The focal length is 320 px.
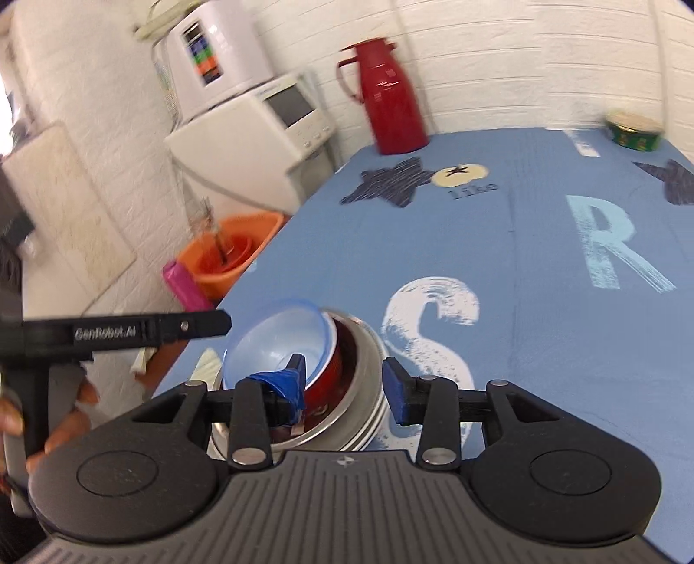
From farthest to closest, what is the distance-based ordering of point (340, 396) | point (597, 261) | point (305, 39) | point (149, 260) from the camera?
point (149, 260), point (305, 39), point (597, 261), point (340, 396)

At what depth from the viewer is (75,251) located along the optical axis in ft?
2.225

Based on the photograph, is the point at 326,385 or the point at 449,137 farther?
the point at 449,137

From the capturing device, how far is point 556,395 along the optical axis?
21.9 cm

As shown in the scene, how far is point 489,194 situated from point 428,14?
0.510 metres

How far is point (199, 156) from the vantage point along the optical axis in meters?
0.831

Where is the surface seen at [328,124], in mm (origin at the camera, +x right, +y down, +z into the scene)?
(-56, -454, 839)

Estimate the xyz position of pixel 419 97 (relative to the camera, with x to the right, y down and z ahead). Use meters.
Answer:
(0.184, -0.489, 0.731)

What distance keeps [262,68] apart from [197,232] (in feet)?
1.581

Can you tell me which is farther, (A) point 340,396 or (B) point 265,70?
(B) point 265,70

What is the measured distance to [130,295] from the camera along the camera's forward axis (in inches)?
33.49

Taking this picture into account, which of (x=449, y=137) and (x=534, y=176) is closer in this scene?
(x=534, y=176)

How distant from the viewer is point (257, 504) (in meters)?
0.043

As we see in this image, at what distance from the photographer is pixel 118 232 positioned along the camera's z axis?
80.6cm

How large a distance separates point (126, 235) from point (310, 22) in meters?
0.832

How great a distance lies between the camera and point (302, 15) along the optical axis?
2.141 feet

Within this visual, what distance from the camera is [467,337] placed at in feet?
0.982

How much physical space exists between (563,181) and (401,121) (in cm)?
41.3

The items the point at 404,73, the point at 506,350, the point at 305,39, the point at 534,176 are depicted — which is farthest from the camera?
the point at 305,39

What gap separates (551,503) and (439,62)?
0.864 metres

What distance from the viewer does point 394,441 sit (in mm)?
246

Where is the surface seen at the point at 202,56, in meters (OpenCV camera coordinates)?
(-0.374, -0.584, 0.614)

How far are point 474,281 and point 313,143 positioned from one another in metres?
0.603
